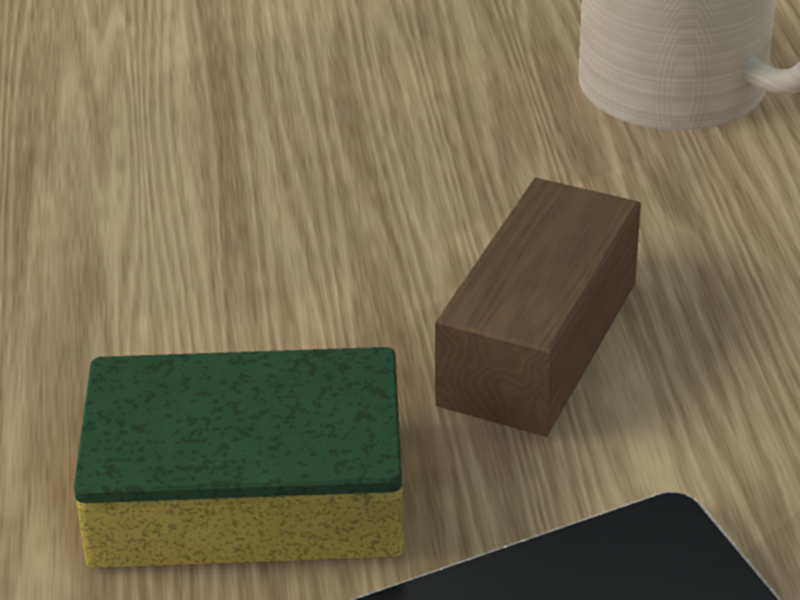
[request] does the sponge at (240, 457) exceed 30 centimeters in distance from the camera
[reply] yes
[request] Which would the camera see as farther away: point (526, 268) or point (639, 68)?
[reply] point (639, 68)
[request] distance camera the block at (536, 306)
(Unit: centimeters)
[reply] 66
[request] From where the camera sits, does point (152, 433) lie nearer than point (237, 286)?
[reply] yes
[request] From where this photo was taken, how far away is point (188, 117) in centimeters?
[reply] 82
